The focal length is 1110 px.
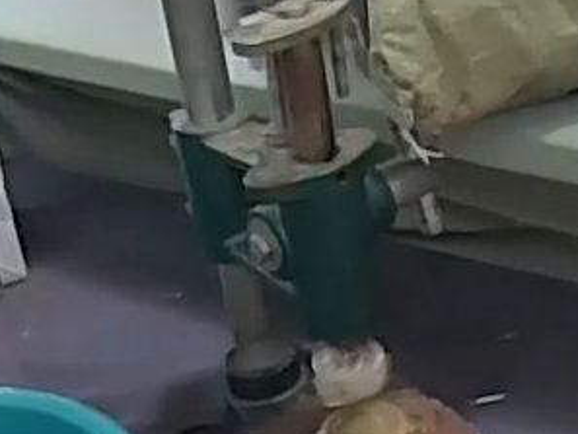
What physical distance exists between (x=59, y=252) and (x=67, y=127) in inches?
7.88

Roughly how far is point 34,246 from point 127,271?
10.3cm

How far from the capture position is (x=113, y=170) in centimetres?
119.8

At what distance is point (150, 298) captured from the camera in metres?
0.944

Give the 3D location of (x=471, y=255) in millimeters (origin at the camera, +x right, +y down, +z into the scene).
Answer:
(145, 31, 871)

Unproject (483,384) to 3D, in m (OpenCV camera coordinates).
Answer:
(0.130, 0.112, 0.733)

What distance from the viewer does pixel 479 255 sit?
0.870m

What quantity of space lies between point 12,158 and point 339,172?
73.1cm

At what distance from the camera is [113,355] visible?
86.8 cm

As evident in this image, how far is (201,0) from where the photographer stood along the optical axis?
62.1 cm

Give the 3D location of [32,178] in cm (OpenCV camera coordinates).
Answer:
(-25.6, -4.0, 120.9)

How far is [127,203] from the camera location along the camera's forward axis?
1147 millimetres

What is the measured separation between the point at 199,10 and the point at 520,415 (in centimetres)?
31.9

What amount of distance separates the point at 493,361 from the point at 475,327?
1.66 inches

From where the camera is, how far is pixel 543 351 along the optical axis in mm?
746

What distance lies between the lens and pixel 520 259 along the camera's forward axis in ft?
2.828

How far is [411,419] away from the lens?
0.670 m
